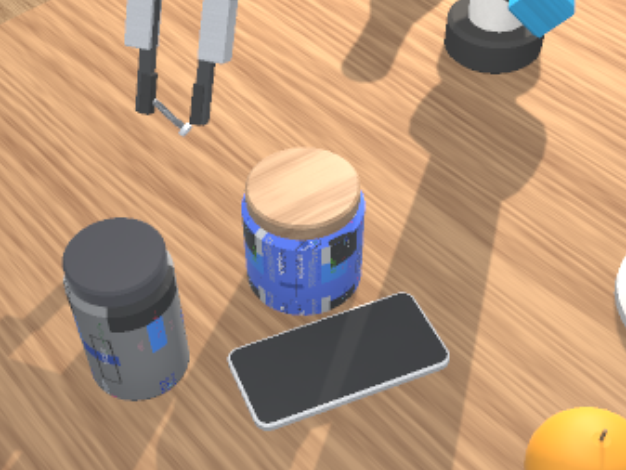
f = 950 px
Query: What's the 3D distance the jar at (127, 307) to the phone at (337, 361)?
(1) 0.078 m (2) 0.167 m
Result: (2)
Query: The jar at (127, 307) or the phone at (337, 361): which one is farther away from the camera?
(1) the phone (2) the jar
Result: (1)
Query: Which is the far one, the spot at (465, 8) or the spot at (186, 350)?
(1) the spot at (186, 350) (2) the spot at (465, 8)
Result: (2)
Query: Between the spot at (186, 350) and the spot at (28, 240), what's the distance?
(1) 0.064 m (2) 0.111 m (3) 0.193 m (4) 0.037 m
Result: (3)
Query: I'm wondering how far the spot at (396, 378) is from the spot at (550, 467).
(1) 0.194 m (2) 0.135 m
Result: (2)
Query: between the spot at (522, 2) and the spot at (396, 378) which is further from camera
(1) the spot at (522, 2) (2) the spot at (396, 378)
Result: (2)
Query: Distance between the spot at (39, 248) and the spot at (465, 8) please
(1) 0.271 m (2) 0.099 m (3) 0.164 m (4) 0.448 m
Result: (4)
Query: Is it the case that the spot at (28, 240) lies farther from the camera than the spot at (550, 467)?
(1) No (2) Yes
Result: (2)
